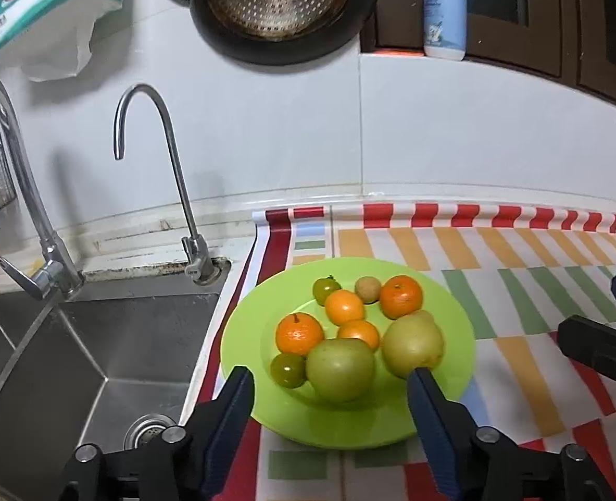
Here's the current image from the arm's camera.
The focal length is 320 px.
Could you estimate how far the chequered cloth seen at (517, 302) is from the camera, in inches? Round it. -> Its depth is about 12 inches.
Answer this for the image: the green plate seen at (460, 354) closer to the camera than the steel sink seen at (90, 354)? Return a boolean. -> True
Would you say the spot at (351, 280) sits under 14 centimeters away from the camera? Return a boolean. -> False
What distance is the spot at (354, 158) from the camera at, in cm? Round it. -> Its depth is about 43 centimeters.
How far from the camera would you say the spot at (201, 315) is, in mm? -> Its depth is about 402 millimeters.
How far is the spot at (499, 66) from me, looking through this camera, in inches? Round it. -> The spot at (499, 66) sits about 15 inches away.
